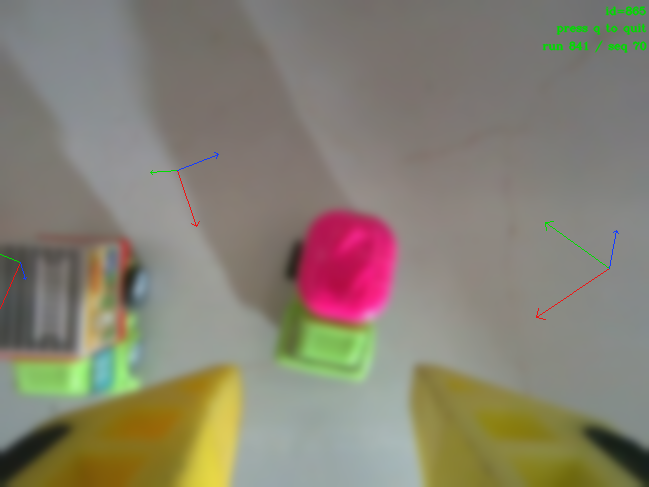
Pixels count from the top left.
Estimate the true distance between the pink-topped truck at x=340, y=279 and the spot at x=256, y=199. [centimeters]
About 5.0 centimeters
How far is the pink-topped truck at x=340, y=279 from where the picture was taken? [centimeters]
About 10.2 centimeters
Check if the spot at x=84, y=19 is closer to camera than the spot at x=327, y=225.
No
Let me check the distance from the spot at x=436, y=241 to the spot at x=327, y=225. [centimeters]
About 5.0 centimeters
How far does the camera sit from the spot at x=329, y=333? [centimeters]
About 10.6 centimeters
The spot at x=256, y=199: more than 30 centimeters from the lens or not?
No
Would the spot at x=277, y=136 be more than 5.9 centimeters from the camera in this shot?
Yes
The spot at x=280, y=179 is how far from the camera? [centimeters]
About 13.6 centimeters
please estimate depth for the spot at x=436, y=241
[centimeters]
About 13.8 centimeters
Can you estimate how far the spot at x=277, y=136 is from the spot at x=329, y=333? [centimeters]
About 7.0 centimeters
